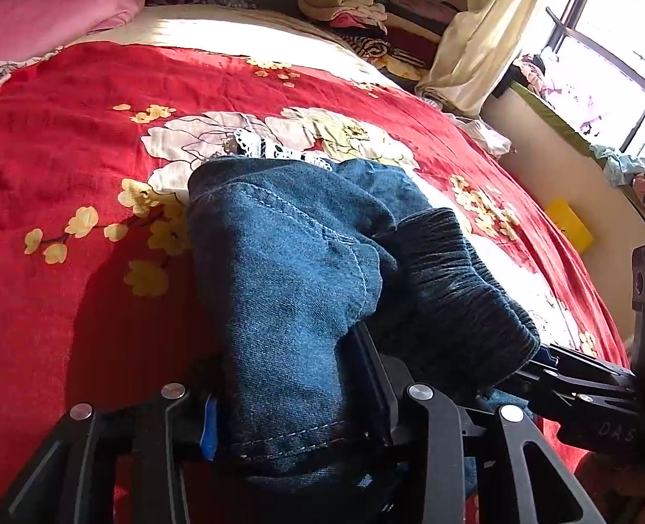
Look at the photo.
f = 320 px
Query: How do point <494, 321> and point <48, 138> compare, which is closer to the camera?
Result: Point <494, 321>.
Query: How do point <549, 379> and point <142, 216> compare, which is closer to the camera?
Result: Point <549, 379>.
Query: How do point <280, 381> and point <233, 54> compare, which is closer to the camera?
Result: Point <280, 381>.
